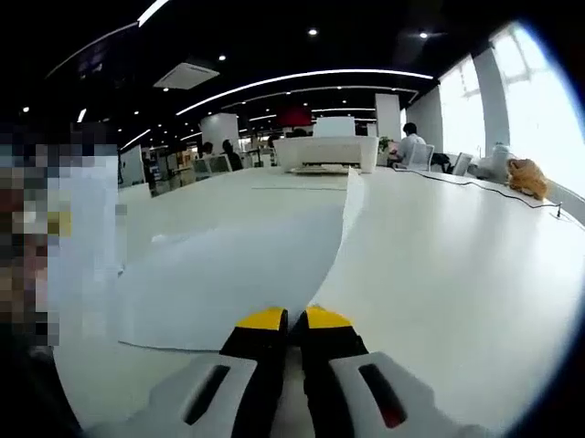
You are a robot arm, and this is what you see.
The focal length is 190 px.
From the look of it, the white boxy printer at (320, 152) is 732 mm from the camera.
In this photo, of the spot at (228, 311) and the flat sheet at (238, 275), the more distant one is the flat sheet at (238, 275).
The estimated depth of the glossy white desk at (439, 265) from the camera is 142 mm.
Depth comparison of the spot at (245, 274) and the spot at (164, 339): the farther is the spot at (245, 274).
distance from the flat sheet at (238, 275) to the glossy white desk at (439, 265) is roughly 190 mm
For the spot at (155, 239) versus the spot at (341, 164), closer to the camera is the spot at (155, 239).
Along the camera's viewing axis, the spot at (285, 114) is 2933 mm out.
